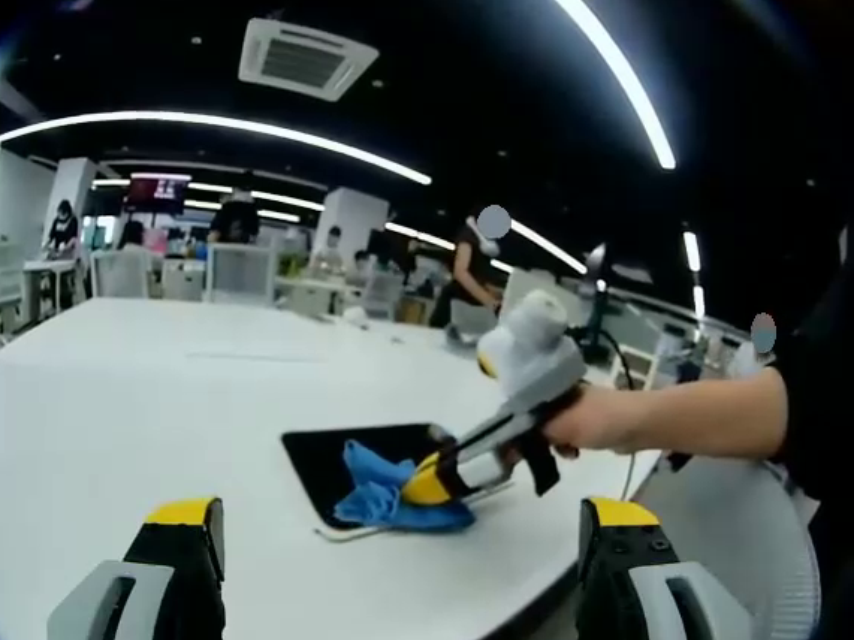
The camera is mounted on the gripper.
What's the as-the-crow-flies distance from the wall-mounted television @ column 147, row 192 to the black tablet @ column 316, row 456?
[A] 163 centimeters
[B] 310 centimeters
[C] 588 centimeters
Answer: [B] 310 centimeters
